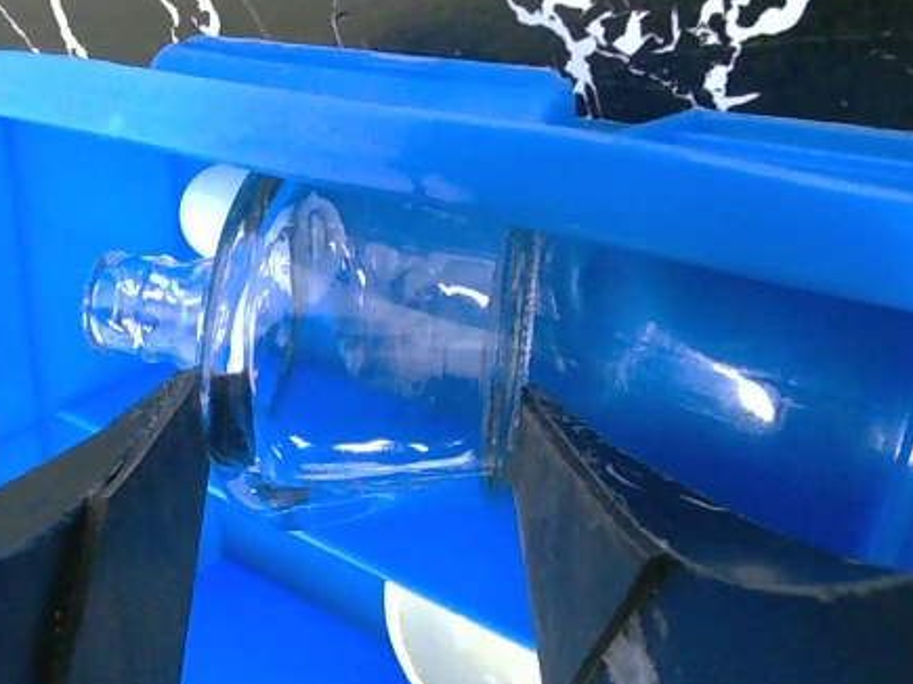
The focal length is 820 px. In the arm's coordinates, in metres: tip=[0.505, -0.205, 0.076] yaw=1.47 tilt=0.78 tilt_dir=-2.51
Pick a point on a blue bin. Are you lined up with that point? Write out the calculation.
Blue bin: pixel (49, 162)
Spot straight below the gripper: (511, 304)
Offset right in the image ~ -0.092 m
Offset up in the image ~ 0.032 m
Image right, in the arm's axes = (cos(yaw), sin(yaw)) = (cos(1.47), sin(1.47)) = (0.101, 0.995)
Image up, in the arm's axes = (-sin(yaw), cos(yaw)) = (-0.995, 0.101)
Move = offset right * image right + offset up * image up = -0.092 * (0.101, 0.995) + 0.032 * (-0.995, 0.101) = (-0.041, -0.088) m
Goal = tip + move = (0.505, -0.205) + (-0.041, -0.088) = (0.464, -0.293) m
Length of the move = sqrt((-0.041)**2 + (-0.088)**2) = 0.097 m
Lined up (within 0.02 m)? 0.097 >= 0.02, so no
